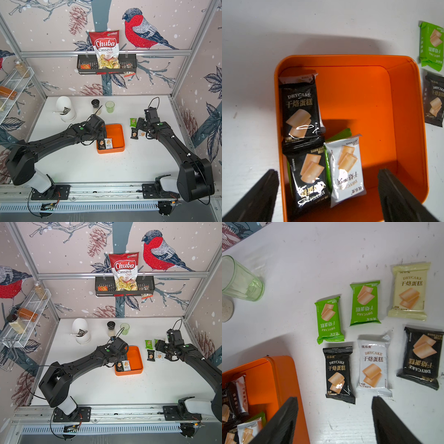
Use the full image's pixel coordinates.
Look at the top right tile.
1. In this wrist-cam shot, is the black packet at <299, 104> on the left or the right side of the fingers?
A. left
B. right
A.
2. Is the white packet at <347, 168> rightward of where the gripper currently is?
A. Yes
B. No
A.
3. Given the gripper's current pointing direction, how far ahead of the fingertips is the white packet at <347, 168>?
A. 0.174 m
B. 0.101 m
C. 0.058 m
C.
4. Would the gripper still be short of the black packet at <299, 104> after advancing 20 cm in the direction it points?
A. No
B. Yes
A.
